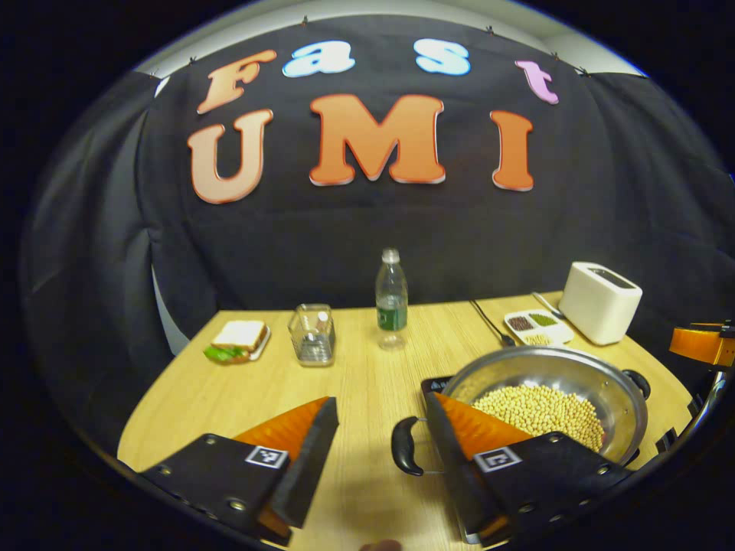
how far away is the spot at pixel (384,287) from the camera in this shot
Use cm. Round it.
46 cm.

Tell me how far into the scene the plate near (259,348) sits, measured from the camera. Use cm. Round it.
50 cm.

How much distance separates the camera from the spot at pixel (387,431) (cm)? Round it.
30 cm.

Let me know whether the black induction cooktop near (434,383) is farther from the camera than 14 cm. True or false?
True.

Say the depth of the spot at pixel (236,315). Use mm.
671 mm.

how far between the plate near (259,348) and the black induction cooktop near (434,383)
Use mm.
385 mm.

